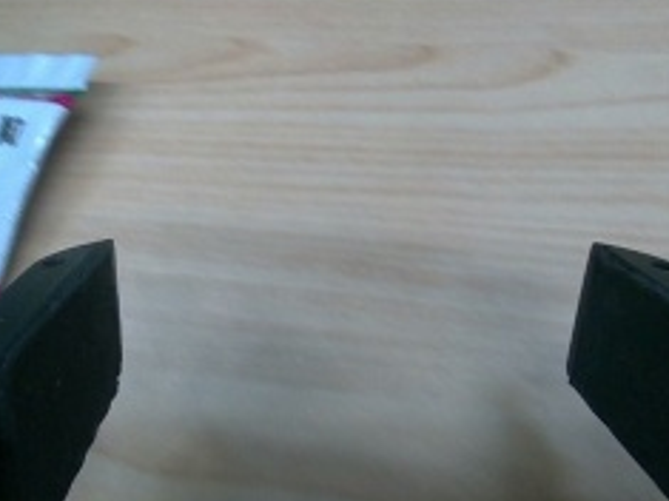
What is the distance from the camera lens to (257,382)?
120mm

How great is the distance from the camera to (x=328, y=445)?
11.4cm

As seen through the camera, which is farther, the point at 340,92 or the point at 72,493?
the point at 340,92

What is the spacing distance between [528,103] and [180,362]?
0.340ft

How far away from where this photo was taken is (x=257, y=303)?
12.9cm

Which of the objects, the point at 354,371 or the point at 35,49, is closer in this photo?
the point at 354,371

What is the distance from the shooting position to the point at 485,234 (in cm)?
13.7

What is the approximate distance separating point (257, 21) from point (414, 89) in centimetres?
5.1

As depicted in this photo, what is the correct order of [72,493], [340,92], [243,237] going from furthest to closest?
[340,92]
[243,237]
[72,493]

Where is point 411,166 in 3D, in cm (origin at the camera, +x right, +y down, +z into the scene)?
(1.8, -2.0, 14.7)

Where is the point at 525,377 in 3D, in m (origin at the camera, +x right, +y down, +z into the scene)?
(0.036, 0.024, 0.121)

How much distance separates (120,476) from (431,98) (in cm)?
11.3

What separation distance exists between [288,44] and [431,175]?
0.190ft

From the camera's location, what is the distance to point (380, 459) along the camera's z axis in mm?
113

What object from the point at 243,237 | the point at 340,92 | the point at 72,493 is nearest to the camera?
the point at 72,493

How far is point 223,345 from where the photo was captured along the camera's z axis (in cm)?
12.4

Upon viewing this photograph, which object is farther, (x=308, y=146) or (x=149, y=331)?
(x=308, y=146)

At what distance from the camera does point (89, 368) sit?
0.08m

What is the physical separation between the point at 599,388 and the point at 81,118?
0.442ft

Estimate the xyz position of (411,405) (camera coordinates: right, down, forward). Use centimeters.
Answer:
(1.4, 2.9, 11.8)

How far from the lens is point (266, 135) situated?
15.3 cm

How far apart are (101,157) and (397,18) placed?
8.9 cm

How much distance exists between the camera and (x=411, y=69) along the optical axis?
16.4cm
